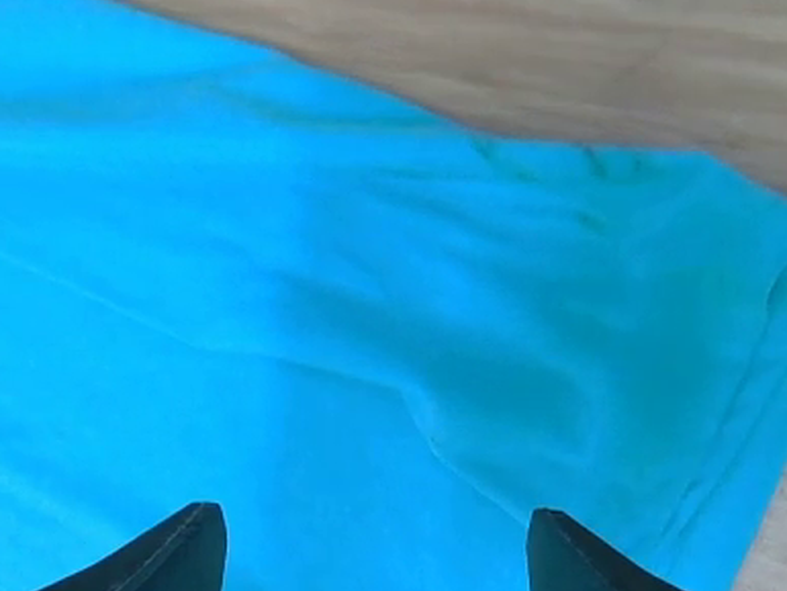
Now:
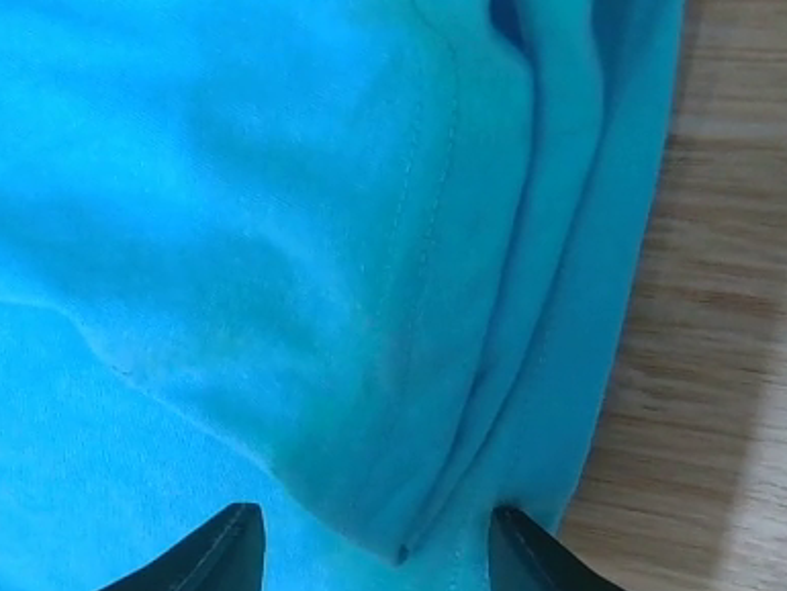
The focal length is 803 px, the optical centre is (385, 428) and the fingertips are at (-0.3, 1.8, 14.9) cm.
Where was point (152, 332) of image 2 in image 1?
[459, 410]
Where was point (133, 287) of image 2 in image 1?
[454, 379]
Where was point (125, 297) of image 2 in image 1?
[450, 390]
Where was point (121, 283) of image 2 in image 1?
[445, 375]
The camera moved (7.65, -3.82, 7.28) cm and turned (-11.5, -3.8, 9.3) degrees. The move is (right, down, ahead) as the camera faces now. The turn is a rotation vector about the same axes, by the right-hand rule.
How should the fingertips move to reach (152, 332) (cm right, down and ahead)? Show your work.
Same point in image 1: (459, 410)
Lens distortion: small
Corrected for the turn = (459, 410) rotated by (11.5, 3.8, -9.3) degrees = (498, 229)
Shift in x = 498 − 152 = 346 px
Pixels from centre = 498 − 385 = 113 px
Depth = (focal length × move right − pixels from centre × move ahead) ÷ shift = (803 × 7.65 − 113 × 7.28) ÷ 346 = (6142.95 − 822.64) ÷ 346 = 5320.31 ÷ 346 = 15.4 cm
Right of the camera = (x − centre x) × depth ÷ focal length = (152 − 385) × 15.4 ÷ 803 = -4.5 cm
Down from the camera = (y − centre y) × depth ÷ focal length = (332 − 428) × 15.4 ÷ 803 = -1.8 cm
From the fingertips = (right, down, depth) − fingertips = (-4.5, -1.8, 15.4) − (-0.3, 1.8, 14.9) = (-4.2, -3.6, 0.5) cm
If I closed now, would that point be between the fingertips? no
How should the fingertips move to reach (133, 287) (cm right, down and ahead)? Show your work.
Same point in image 1: (454, 379)
Lens distortion: small
Corrected for the turn = (454, 379) rotated by (11.5, 3.8, -9.3) degrees = (489, 197)
Shift in x = 489 − 133 = 356 px
Pixels from centre = 489 − 385 = 104 px
Depth = (focal length × move right − pixels from centre × move ahead) ÷ shift = (803 × 7.65 − 104 × 7.28) ÷ 356 = (6142.95 − 757.12) ÷ 356 = 5385.83 ÷ 356 = 15.1 cm
Right of the camera = (x − centre x) × depth ÷ focal length = (133 − 385) × 15.1 ÷ 803 = -4.7 cm
Down from the camera = (y − centre y) × depth ÷ focal length = (287 − 428) × 15.1 ÷ 803 = -2.7 cm
From the fingertips = (right, down, depth) − fingertips = (-4.7, -2.7, 15.1) − (-0.3, 1.8, 14.9) = (-4.4, -4.5, 0.2) cm
If I closed now, would that point be between the fingertips? no
